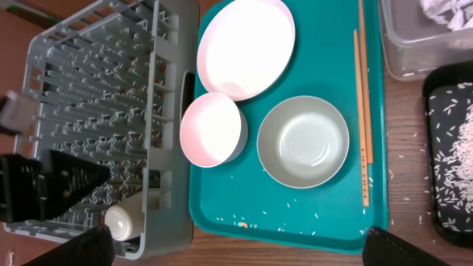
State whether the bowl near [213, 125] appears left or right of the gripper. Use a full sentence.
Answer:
To grasp the bowl near [213, 125], the jaws have to slide left.
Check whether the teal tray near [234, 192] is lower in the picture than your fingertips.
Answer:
No.
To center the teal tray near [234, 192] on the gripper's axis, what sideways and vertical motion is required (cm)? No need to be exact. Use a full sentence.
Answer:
To center the teal tray near [234, 192] on the tool axis, the gripper moves 1 centimetre left and 18 centimetres down.
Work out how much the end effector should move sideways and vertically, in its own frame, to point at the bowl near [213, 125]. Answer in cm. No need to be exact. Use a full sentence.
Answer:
The alignment correction needed for the bowl near [213, 125] in the tool frame is 4 centimetres left and 9 centimetres down.
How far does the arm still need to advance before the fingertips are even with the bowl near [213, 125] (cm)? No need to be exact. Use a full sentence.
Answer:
The forward distance from the fingertips along the tool axis to the bowl near [213, 125] is 35 centimetres.
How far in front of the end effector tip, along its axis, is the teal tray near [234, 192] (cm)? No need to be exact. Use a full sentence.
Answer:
The gripper's remaining advance to be level with the teal tray is 28 centimetres.
